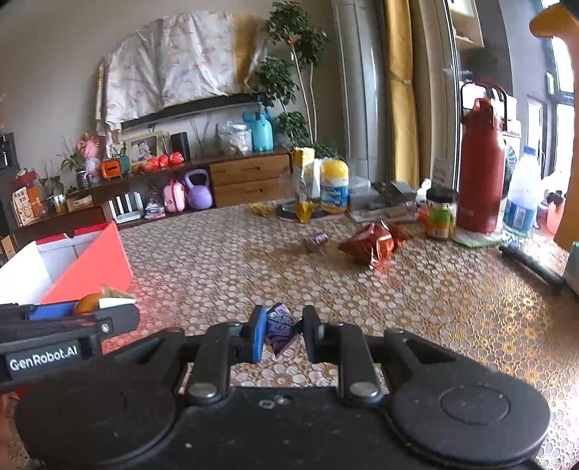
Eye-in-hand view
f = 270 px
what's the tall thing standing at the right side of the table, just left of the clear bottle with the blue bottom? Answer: a dark red bottle
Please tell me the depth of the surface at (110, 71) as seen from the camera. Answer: 1.36 m.
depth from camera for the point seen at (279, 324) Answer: 0.12 m.
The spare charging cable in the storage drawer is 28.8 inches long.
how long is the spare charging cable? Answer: 28.8 inches
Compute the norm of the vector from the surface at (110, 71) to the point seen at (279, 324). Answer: 2.12 m.
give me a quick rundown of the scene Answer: A table with a speckled floral-pattern cover runs away from the camera, with a shiny reddish-brown packet, jars and bottles toward the far and right sides and a red-sided box at the left. Behind it is a wooden sideboard crowded with household items and a plant, with tall panels and a yellow curtain further right. The black gripper is in the foreground.
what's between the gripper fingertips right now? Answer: a small shiny purple and blue wrapped item
